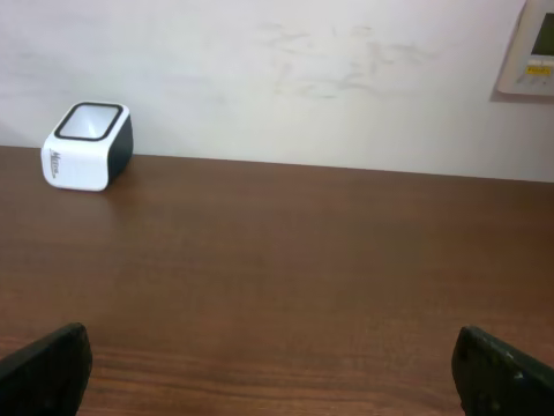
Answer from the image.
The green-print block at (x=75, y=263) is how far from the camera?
no green-print block visible

Locate a white scanner with one point.
(x=87, y=146)

